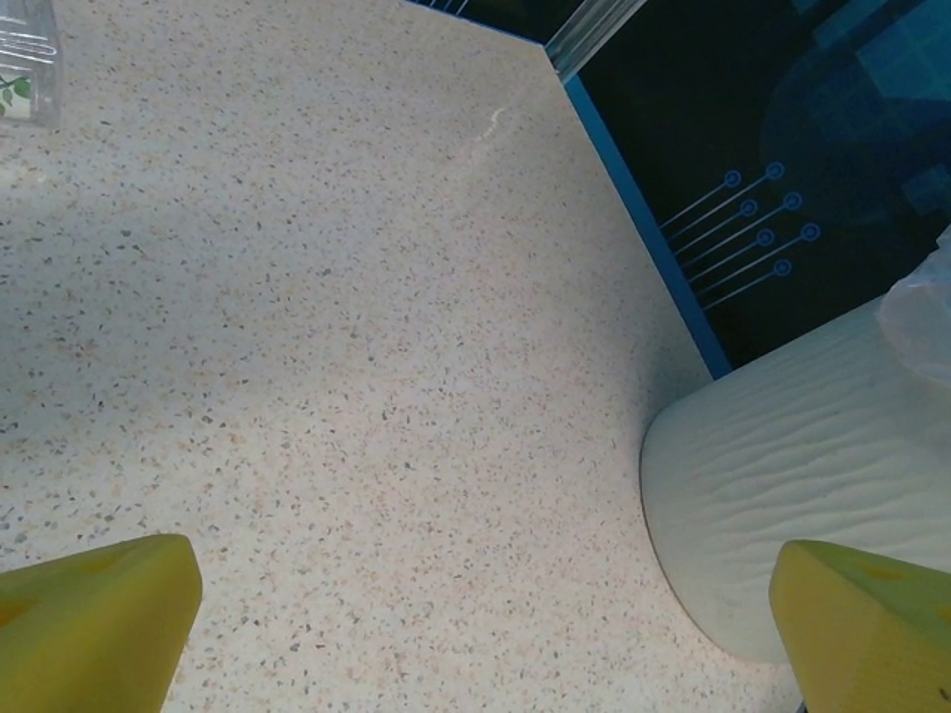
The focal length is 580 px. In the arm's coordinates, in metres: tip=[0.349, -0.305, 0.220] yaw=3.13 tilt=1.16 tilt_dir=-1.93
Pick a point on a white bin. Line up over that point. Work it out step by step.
White bin: pixel (804, 477)
Spot straight below the gripper: (174, 656)
Gap right in the image ~ 0.300 m
Gap up in the image ~ 0.106 m
Image right, in the arm's axes = (cos(yaw), sin(yaw)) = (cos(3.13), sin(3.13)) = (-1.000, 0.012)
Image up, in the arm's axes = (-sin(yaw), cos(yaw)) = (-0.012, -1.000)
Move = gap right * image right + gap up * image up = 0.300 * (-1.000, 0.012) + 0.106 * (-0.012, -1.000) = (-0.301, -0.102) m
Goal = tip + move = (0.349, -0.305) + (-0.301, -0.102) = (0.048, -0.407) m
Distance to move = sqrt((-0.301)**2 + (-0.102)**2) = 0.318 m
Lined up to begin with (within 0.02 m)? 0.318 >= 0.02, so no
